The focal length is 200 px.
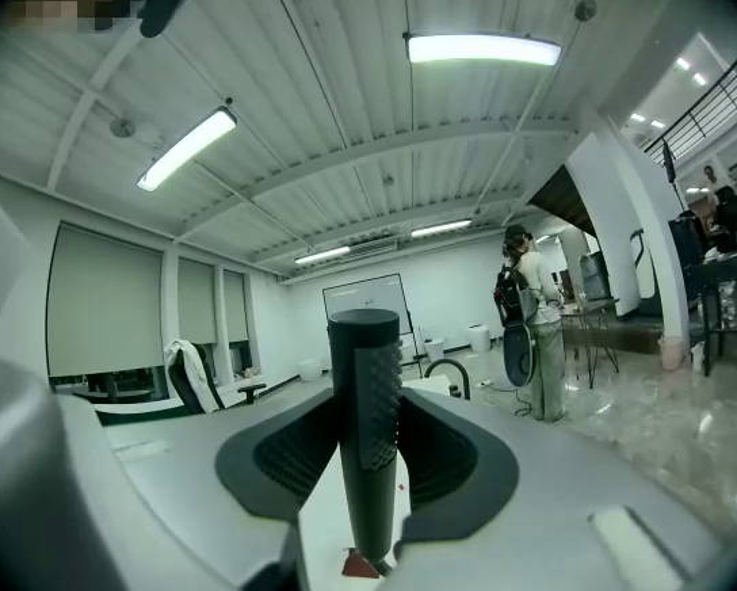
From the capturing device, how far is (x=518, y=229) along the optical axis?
1364 millimetres

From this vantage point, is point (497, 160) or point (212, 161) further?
point (497, 160)

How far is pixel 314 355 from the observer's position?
4.954 meters

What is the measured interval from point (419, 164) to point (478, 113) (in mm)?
971

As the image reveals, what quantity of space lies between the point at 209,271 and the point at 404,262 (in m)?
4.130

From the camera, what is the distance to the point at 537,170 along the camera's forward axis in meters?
2.393

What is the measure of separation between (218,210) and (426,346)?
4.342m

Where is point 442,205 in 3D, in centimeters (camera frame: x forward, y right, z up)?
(336.1, 131.2, 160.3)

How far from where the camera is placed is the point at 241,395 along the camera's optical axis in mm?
3210

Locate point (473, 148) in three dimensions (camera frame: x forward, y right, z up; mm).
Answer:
(2103, 1331, 1867)

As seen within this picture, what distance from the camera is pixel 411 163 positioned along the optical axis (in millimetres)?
2320

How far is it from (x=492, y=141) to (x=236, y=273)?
16.398 feet

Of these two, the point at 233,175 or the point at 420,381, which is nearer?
the point at 420,381

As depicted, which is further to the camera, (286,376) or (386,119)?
(286,376)

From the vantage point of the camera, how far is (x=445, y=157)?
2.260 meters

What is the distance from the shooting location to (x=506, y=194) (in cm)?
314.0

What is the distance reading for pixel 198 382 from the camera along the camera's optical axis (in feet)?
3.629

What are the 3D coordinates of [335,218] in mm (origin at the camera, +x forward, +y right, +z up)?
(3398, -575, 1320)

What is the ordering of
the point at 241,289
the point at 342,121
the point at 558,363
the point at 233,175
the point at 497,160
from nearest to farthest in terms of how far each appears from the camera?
the point at 558,363, the point at 342,121, the point at 233,175, the point at 497,160, the point at 241,289

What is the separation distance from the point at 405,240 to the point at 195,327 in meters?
4.504

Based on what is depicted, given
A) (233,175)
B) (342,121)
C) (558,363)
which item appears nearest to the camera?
(558,363)

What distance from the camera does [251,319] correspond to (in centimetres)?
399.8

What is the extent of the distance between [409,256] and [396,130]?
3243 millimetres
